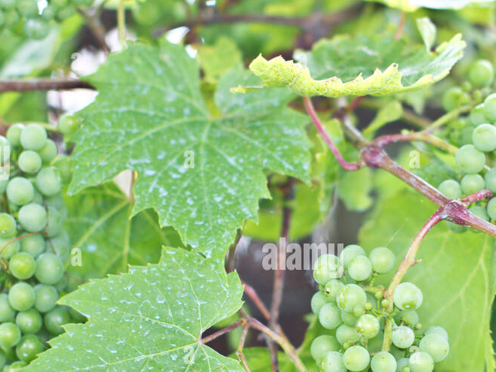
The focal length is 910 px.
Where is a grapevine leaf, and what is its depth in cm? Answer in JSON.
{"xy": [186, 142], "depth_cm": 42.0}
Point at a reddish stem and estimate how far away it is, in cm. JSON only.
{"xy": [328, 137], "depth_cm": 41.7}
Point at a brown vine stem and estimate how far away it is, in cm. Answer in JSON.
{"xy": [436, 196], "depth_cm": 37.6}
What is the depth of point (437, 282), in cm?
42.8
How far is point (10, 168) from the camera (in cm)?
41.3
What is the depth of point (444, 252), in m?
0.431
